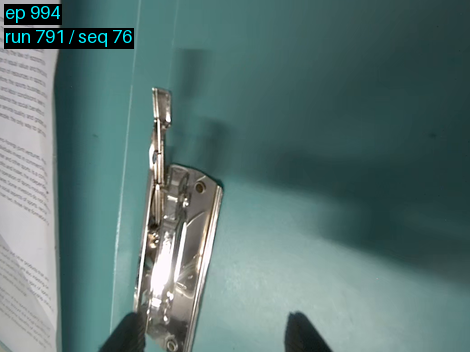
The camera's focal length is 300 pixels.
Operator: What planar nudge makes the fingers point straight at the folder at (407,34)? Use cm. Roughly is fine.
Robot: 6 centimeters to the right / 8 centimeters up
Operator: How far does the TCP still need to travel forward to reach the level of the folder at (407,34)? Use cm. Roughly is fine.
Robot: 4 centimeters
